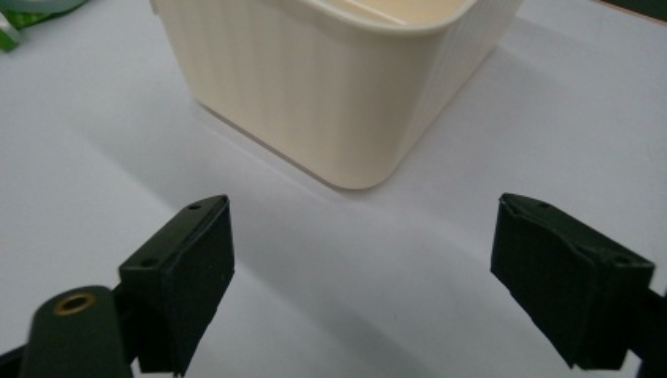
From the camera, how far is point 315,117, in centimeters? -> Around 13.2 cm
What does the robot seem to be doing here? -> Possibly approaching a container
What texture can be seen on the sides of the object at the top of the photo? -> Its sides have faint vertical ridges.
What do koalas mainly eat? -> Eucalyptus leaves
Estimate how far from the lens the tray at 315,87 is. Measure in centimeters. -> Around 12.0 cm
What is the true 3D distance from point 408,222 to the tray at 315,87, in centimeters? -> Around 8.2 cm
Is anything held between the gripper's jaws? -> No, the jaws are open and not holding anything.
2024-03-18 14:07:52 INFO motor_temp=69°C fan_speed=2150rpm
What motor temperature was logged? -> The logged motor temperature was 69°C.
